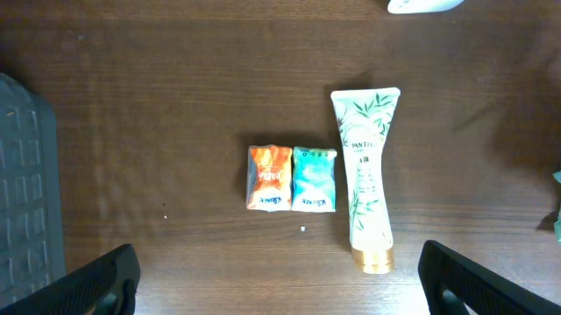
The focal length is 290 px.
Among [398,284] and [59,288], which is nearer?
[59,288]

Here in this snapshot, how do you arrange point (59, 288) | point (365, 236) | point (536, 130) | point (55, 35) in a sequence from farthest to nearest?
point (536, 130)
point (55, 35)
point (365, 236)
point (59, 288)

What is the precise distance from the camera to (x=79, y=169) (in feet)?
1.14

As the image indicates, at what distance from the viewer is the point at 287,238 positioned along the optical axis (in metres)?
0.36

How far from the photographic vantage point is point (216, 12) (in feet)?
1.13

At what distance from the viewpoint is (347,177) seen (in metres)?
0.33

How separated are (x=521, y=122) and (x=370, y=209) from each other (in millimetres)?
243

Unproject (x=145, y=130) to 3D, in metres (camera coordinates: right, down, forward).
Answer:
(-0.168, -0.034, 0.349)

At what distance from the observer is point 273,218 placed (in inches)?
14.17

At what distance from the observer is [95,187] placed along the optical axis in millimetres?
350

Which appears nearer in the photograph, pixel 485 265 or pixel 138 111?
pixel 138 111

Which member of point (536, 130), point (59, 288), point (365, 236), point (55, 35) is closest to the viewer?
point (59, 288)

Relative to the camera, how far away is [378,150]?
31.1 centimetres

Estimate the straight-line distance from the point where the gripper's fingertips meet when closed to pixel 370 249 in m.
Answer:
0.25

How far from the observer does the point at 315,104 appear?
1.164ft

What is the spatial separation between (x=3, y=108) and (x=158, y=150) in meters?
0.14

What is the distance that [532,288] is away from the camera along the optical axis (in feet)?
1.24

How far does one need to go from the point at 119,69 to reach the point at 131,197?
158 mm

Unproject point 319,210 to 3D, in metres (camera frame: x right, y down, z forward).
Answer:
(0.044, 0.061, 0.330)

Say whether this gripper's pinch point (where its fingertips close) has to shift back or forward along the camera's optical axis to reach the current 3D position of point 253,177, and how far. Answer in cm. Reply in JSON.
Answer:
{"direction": "forward", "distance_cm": 23.6}

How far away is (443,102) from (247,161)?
260 mm

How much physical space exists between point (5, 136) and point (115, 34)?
162 millimetres

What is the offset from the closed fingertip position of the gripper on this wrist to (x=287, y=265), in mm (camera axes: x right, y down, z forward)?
(9, 104, 268)

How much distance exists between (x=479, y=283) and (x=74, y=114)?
419 millimetres

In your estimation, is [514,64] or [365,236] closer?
[365,236]

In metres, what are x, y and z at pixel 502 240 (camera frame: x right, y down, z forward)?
(0.292, 0.108, 0.372)

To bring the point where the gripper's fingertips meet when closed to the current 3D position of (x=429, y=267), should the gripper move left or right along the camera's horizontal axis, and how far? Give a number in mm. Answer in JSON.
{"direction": "right", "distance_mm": 48}
